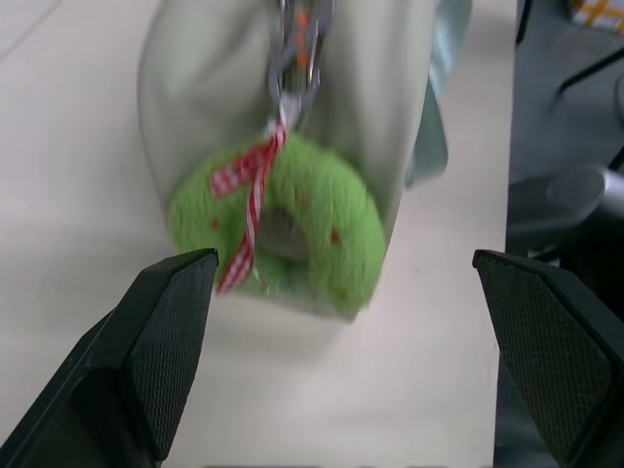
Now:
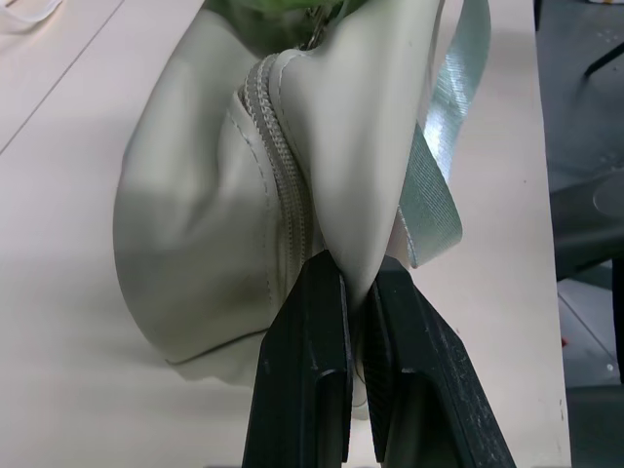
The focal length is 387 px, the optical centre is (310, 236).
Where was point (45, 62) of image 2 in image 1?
out of view
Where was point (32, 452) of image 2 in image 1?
[22, 335]
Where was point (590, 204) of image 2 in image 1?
[544, 195]
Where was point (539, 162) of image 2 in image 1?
[501, 140]
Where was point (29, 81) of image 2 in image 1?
[27, 2]
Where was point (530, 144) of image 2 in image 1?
[496, 125]
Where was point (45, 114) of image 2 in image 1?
[43, 37]
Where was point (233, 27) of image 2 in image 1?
out of view
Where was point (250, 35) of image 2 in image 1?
out of view
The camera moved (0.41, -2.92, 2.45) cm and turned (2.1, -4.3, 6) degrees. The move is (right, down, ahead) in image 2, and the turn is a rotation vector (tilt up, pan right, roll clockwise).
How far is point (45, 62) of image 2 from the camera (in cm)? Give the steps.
In image 1: out of view, so can't triangulate
Estimated depth ≈ 32.1 cm
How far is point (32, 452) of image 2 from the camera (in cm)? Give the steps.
In image 1: (22, 335)
Lens distortion: small
Corrected for the turn = (22, 335) rotated by (-2.1, 4.3, -6) degrees = (74, 372)
Disparity in y = 372 - 452 = -80 px
Pixels from centre = 372 - 236 = 136 px
Depth = (focal length × move down - pixels from centre × move ahead) / disparity = (387 × (-2.92) - 136 × 2.45) / (-80) = (-1130.04 - 333.2) / (-80) = -1463.24 / (-80) = 18.3 cm
